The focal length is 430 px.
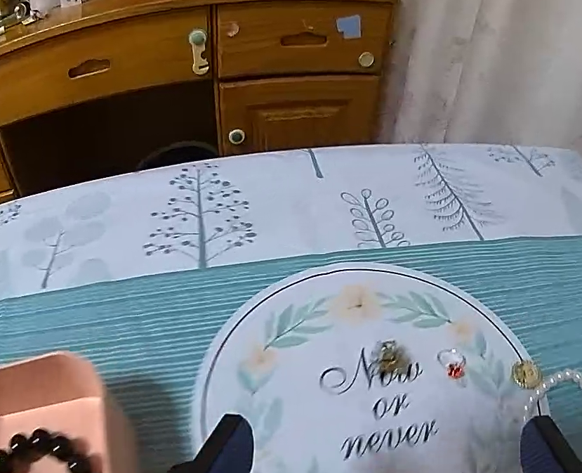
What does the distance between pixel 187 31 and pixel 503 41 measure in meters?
0.54

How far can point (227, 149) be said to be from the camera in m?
0.91

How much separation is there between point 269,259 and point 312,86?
0.64 m

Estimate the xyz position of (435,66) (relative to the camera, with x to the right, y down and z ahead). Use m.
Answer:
(0.233, -0.303, 0.683)

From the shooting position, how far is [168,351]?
0.25 metres

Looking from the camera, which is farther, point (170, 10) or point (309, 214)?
point (170, 10)

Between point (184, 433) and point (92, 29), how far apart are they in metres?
0.76

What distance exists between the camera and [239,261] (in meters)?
0.30

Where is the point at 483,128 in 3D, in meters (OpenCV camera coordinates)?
(0.270, -0.165, 0.573)

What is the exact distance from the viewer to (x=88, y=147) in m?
0.91

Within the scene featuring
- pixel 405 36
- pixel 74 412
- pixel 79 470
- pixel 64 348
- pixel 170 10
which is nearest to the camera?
pixel 79 470

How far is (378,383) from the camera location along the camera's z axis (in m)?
0.23

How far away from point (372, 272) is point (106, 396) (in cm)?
18.6

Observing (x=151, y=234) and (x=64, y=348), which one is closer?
(x=64, y=348)

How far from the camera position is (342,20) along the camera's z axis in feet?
2.49

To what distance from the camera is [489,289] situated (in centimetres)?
27.5

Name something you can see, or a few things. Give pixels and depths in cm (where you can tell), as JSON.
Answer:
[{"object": "tablecloth", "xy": [104, 320], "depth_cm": 26.5}, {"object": "gold disc", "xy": [525, 374], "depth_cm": 22.1}, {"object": "small gold charm", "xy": [386, 353], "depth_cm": 24.1}, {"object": "dark bead bracelet", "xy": [41, 467]}, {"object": "pink box", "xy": [12, 390]}, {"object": "red stone", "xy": [455, 368], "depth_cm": 23.0}]

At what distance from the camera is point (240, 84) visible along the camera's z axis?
2.705 feet
